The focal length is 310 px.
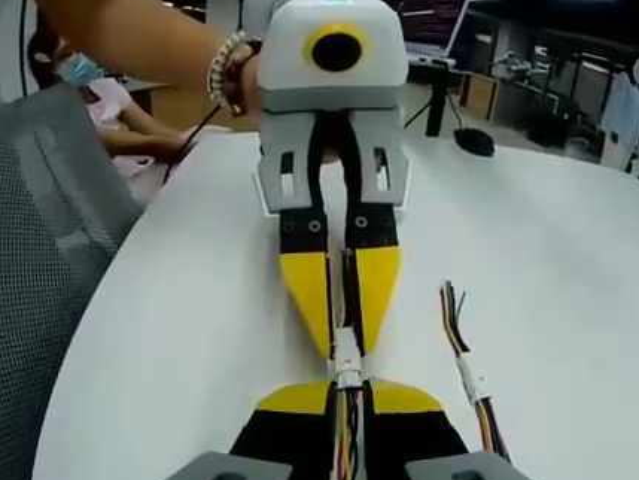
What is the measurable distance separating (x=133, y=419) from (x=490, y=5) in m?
6.219

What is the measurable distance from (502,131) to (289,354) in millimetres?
4436

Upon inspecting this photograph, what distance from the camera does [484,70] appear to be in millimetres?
4251

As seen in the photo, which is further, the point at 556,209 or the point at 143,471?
the point at 556,209

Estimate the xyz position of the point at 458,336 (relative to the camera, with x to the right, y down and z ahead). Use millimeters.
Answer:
(89, 63, 184)

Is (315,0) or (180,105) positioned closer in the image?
(315,0)

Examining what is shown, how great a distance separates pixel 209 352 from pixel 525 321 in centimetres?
22.0

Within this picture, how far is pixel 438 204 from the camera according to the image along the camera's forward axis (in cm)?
32.9

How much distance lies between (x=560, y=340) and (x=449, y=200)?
8.18 inches

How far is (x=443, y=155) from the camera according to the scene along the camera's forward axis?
0.469 m

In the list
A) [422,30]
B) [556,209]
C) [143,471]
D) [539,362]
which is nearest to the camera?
[143,471]

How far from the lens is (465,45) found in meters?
4.110

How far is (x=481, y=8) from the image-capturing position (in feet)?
12.388

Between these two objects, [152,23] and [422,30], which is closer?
[152,23]

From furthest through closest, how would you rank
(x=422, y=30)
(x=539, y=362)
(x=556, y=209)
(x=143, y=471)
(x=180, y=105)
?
(x=180, y=105)
(x=422, y=30)
(x=556, y=209)
(x=539, y=362)
(x=143, y=471)

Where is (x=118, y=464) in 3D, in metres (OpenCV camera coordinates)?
(-0.109, 0.116, 0.108)

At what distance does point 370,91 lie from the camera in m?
0.146

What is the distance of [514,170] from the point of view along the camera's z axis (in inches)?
17.62

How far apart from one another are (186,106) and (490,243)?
178.7cm

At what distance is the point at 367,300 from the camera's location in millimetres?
134

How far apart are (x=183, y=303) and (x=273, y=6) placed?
19.3 cm

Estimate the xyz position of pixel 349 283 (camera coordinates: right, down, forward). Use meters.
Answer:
(0.014, 0.020, 0.143)

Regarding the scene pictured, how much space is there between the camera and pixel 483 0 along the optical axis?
12.105 feet
